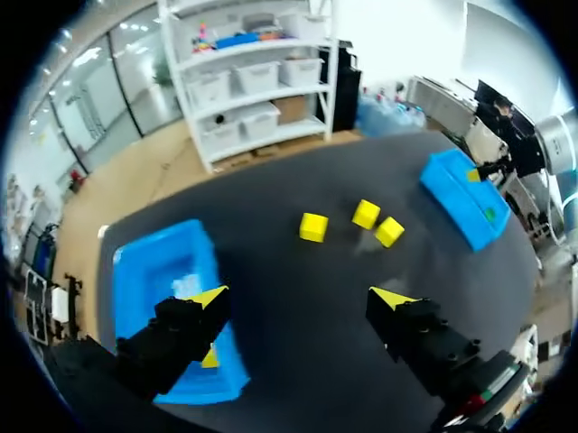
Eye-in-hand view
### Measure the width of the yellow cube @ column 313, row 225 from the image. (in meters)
~0.04 m

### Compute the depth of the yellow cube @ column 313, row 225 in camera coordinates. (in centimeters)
~28 cm

